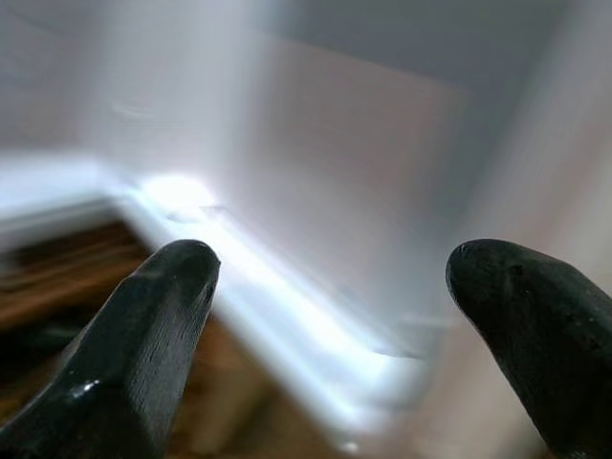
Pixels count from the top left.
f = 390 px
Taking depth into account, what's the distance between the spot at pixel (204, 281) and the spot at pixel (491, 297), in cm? About 6.5cm.
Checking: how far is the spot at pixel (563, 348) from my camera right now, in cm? About 6.5cm.
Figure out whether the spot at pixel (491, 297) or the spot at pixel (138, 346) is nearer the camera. The spot at pixel (138, 346).
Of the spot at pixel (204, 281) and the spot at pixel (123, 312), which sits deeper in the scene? The spot at pixel (204, 281).
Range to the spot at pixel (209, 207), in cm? About 33.2cm.
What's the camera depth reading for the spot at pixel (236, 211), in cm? About 31.5cm.
